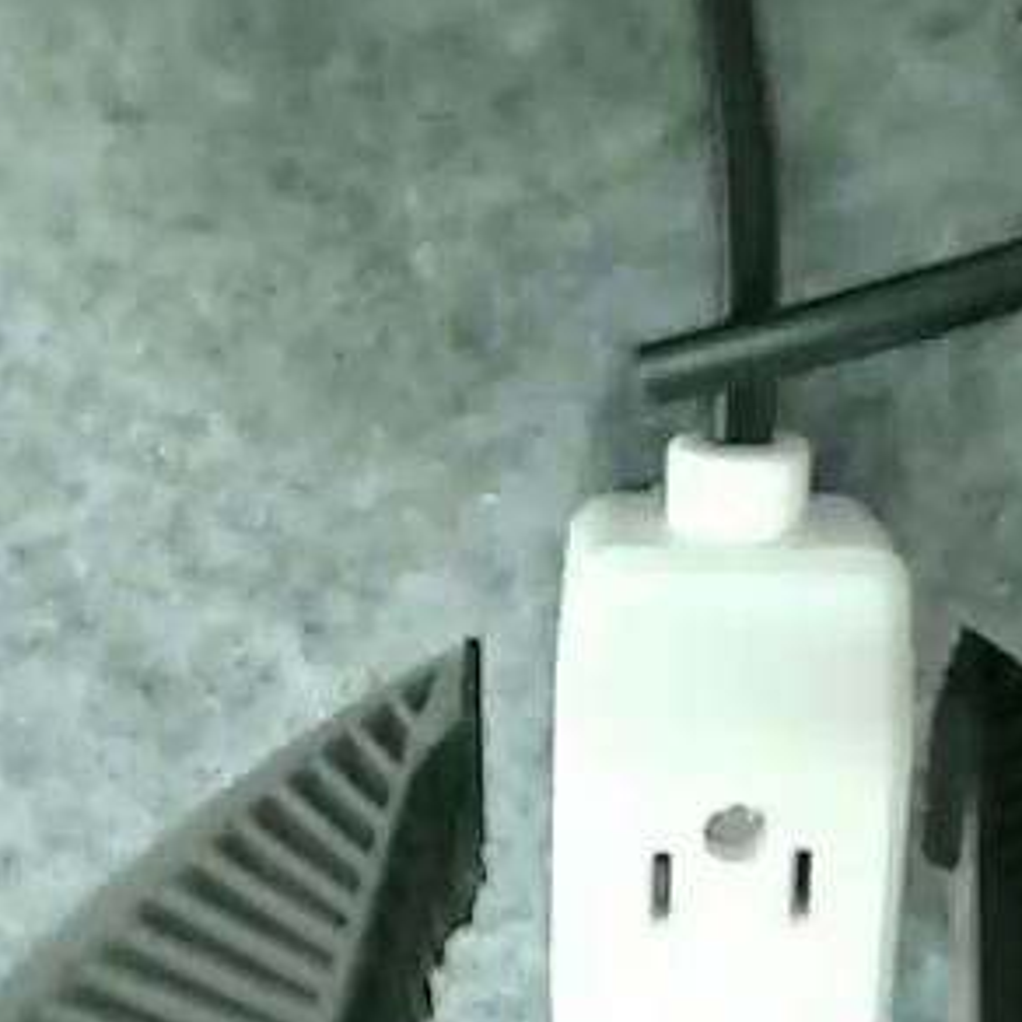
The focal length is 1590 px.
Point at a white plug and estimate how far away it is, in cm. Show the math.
Pixel: (733, 701)
Endpoints: (554, 756), (911, 756)
Span in the image = 911 - 554 = 357 px
True span ~ 2.9 cm
Depth = focal length * true span / span in the image = 1590 * 2.9 / 357 = 12.9 cm
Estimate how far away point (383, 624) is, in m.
0.15
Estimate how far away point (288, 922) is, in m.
0.09
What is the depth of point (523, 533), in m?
0.14
